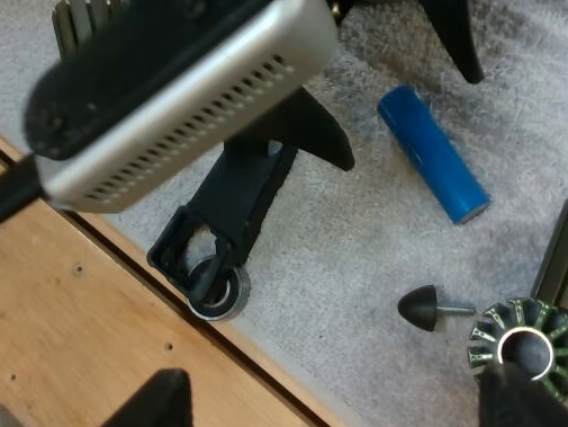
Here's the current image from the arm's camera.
1. In the real world, how wide is the blue cylinder (millimetres)? Tell me briefly.
That'd be about 17 millimeters.
